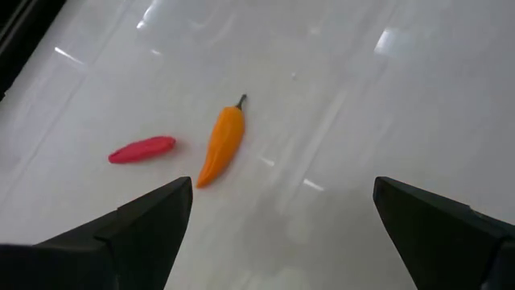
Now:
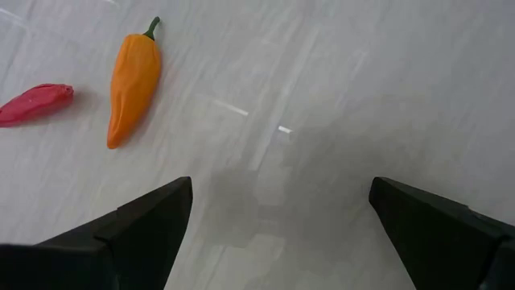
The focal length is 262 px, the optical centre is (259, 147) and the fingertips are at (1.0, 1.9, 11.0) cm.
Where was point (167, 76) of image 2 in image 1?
[247, 138]
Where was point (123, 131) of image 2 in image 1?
[210, 177]
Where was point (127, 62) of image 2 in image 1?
[222, 126]
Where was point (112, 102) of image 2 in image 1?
[207, 155]
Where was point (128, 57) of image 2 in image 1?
[223, 123]
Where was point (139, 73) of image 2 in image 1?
[229, 135]
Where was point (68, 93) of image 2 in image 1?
[173, 143]
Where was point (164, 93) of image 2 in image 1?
[243, 151]
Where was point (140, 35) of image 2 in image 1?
[233, 107]
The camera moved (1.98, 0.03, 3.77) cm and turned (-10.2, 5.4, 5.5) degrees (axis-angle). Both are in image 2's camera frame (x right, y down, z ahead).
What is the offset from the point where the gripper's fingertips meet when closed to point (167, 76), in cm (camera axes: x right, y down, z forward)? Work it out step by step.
In image 1: (247, 138)
Lens distortion: small
Without the rotation = (247, 138) rotated by (10.2, -5.4, -5.5) degrees = (218, 93)
Shift in x = 218 − 167 = 51 px
Pixels from centre = 218 − 259 = -41 px
Depth = (focal length × move right − pixels from centre × move ahead) ÷ shift = (262 × 1.98 − (-41) × 3.77) ÷ 51 = (518.76 − (-154.57)) ÷ 51 = 673.33 ÷ 51 = 13.2 cm
Right of the camera = (x − centre x) × depth ÷ focal length = (167 − 259) × 13.2 ÷ 262 = -4.6 cm
Down from the camera = (y − centre y) × depth ÷ focal length = (76 − 147) × 13.2 ÷ 262 = -3.6 cm
Offset = (right, down, depth) − fingertips = (-4.6, -3.6, 13.2) − (1.0, 1.9, 11.0) = (-5.6, -5.5, 2.2) cm
Is that point where the fingertips would close? no
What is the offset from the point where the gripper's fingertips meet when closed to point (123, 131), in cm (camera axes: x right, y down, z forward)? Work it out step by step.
In image 1: (210, 177)
Lens distortion: small
Without the rotation = (210, 177) rotated by (10.2, -5.4, -5.5) degrees = (185, 136)
Shift in x = 185 − 123 = 62 px
Pixels from centre = 185 − 259 = -74 px
Depth = (focal length × move right − pixels from centre × move ahead) ÷ shift = (262 × 1.98 − (-74) × 3.77) ÷ 62 = (518.76 − (-278.98)) ÷ 62 = 797.74 ÷ 62 = 12.9 cm
Right of the camera = (x − centre x) × depth ÷ focal length = (123 − 259) × 12.9 ÷ 262 = -6.7 cm
Down from the camera = (y − centre y) × depth ÷ focal length = (131 − 147) × 12.9 ÷ 262 = -0.8 cm
Offset = (right, down, depth) − fingertips = (-6.7, -0.8, 12.9) − (1.0, 1.9, 11.0) = (-7.7, -2.7, 1.9) cm
Is that point where the fingertips would close? no
